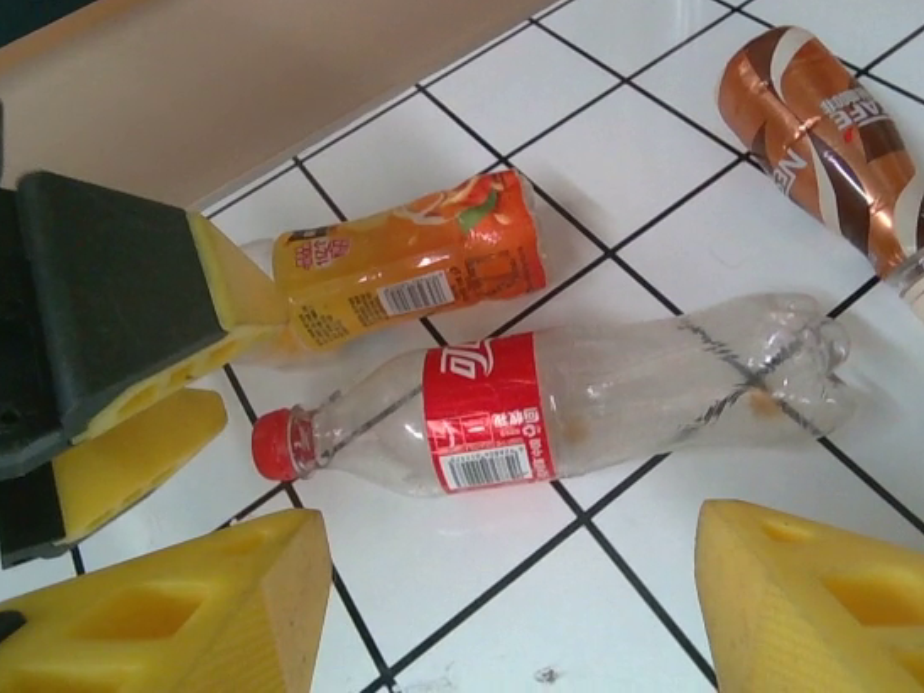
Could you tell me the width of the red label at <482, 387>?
About 4.5 cm.

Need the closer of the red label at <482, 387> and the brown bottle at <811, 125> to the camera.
The red label.

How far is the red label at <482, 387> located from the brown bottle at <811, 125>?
About 20.2 cm.

